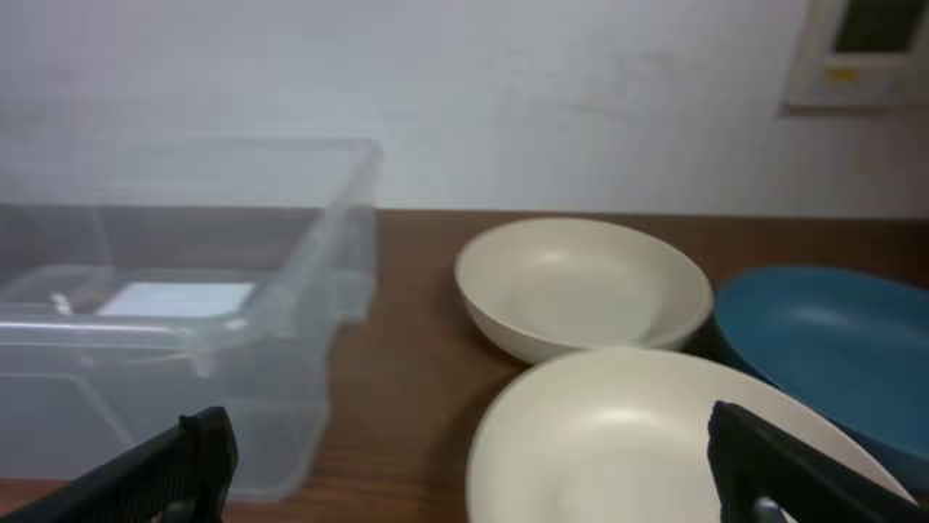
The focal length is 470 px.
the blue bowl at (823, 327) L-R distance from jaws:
Right 29.6 cm.
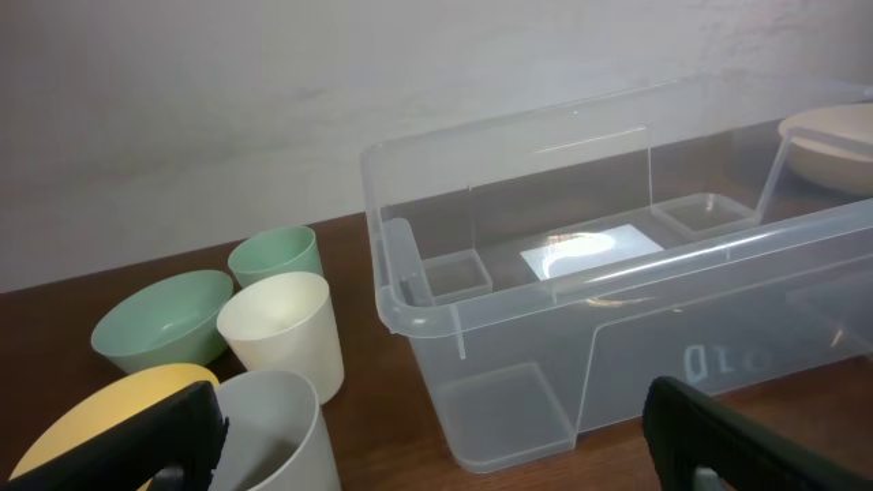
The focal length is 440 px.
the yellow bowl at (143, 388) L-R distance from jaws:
Left 21.1 cm.
